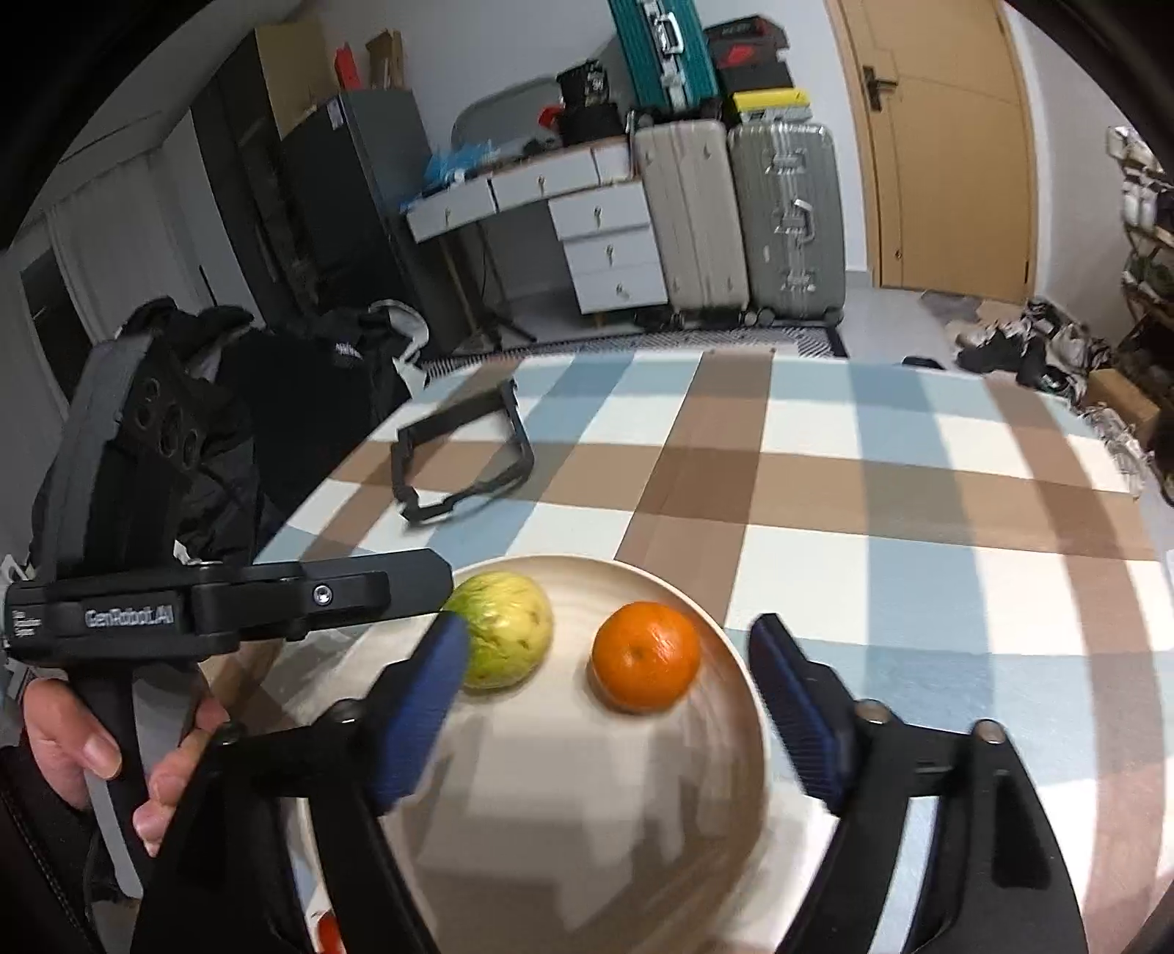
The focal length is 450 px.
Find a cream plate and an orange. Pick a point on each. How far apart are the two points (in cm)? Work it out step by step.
Cream plate: pixel (560, 823), depth ≈ 15.3 cm
Orange: pixel (646, 654), depth ≈ 16.7 cm
Offset in the image plane ≈ 8.2 cm
Depth offset = 16.7 - 15.3 = 1.4 cm
Total distance = sqrt(offset in the image plane^2 + depth offset^2) = sqrt(8.2^2 + 1.4^2) = 8.3 cm
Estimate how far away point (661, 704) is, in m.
0.168
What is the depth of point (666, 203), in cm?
145.6
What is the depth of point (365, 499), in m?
0.367
